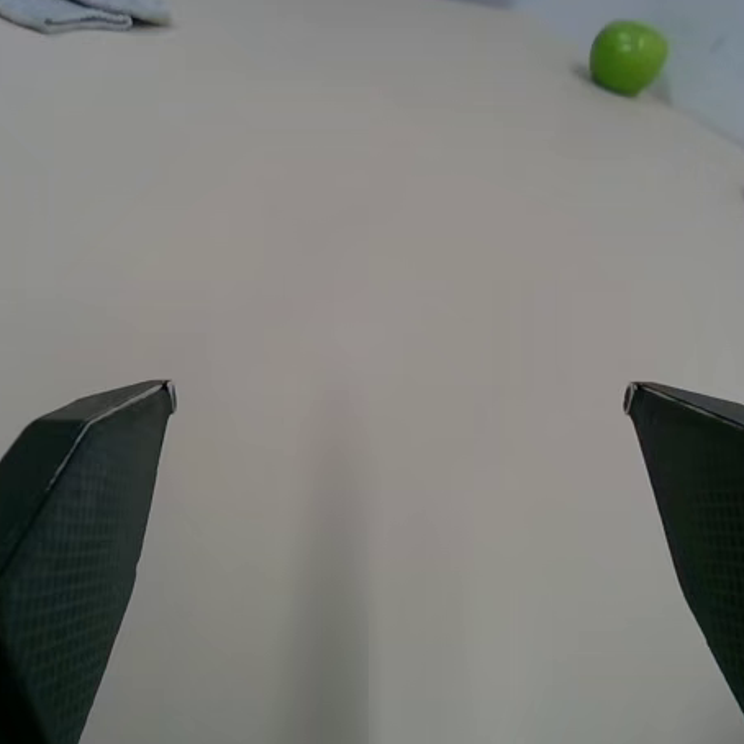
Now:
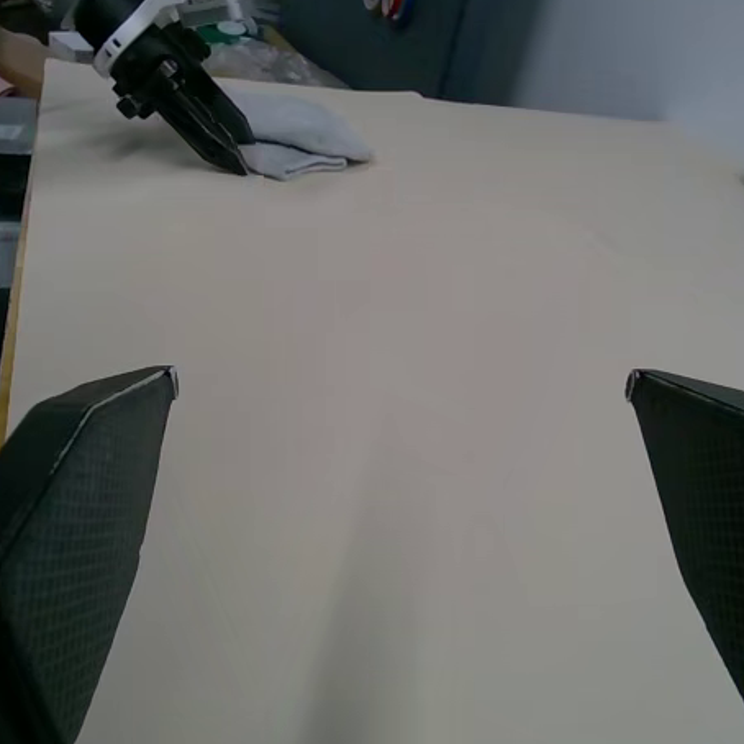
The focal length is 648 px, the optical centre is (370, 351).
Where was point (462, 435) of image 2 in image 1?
[204, 307]
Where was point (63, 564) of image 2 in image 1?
on the gripper
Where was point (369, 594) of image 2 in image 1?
hidden
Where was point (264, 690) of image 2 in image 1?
out of view
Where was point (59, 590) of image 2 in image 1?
on the gripper
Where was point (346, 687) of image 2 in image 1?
hidden
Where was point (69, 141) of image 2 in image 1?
out of view
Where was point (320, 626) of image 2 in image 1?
hidden
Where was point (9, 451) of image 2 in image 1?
on the gripper
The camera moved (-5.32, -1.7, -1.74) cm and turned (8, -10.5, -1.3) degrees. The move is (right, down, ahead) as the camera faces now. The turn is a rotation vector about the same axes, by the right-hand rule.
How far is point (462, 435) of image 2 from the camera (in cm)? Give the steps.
Same point in image 1: (204, 307)
Lens distortion: small
Without the rotation = (204, 307) rotated by (-8, 10.5, 1.3) degrees = (326, 396)
Parallax in x = 326 − 462 = -136 px
Pixels from centre = 326 − 370 = -44 px
Depth = (focal length × move right − pixels from centre × move ahead) ÷ parallax = (648 × (-5.32) − (-44) × (-1.74)) ÷ (-136) = (-3447.36 − 76.56) ÷ (-136) = -3523.92 ÷ (-136) = 25.9 cm
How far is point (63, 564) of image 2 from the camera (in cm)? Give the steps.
Same point in image 1: it moves with the camera, so can't triangulate
Depth ≈ 6.4 cm
